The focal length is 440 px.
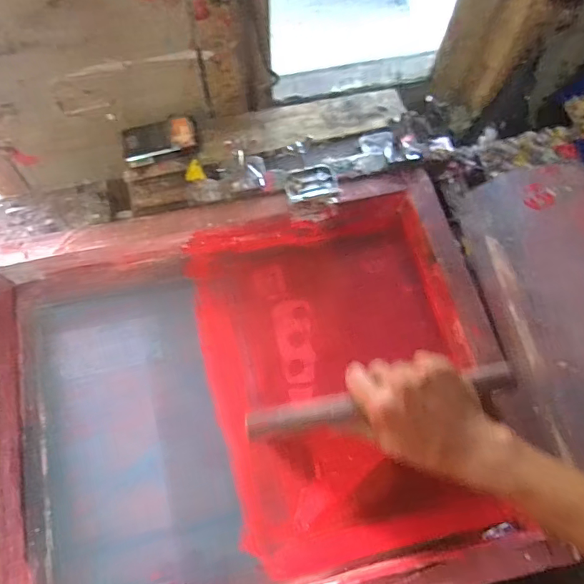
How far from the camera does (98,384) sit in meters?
0.494

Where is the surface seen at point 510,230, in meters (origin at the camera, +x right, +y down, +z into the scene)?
(0.279, -0.075, 0.570)

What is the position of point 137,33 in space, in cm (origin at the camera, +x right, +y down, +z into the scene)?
(-17.4, -28.7, 53.0)

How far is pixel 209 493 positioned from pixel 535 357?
37.6 centimetres

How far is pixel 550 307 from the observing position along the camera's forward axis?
1.771 feet

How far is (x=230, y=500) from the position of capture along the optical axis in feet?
1.459

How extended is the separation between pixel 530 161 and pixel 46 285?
0.658 m

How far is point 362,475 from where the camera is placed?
1.458ft

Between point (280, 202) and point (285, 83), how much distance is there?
1.117 ft

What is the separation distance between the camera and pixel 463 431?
346mm

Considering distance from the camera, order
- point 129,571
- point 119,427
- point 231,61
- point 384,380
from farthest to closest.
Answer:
point 231,61, point 119,427, point 129,571, point 384,380

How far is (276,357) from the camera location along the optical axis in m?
0.508

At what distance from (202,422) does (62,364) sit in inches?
6.88

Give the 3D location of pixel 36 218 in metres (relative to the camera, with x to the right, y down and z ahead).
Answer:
(-0.328, -0.090, 0.578)

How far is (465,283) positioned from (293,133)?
32.5 centimetres

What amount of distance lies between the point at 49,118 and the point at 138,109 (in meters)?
0.111

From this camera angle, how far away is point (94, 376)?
0.498 meters

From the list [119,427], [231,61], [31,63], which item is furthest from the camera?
[231,61]

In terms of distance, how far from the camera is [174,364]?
0.507 metres

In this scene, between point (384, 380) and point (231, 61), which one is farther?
point (231, 61)

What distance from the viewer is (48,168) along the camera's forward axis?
2.169ft

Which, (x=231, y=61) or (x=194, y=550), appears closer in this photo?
(x=194, y=550)
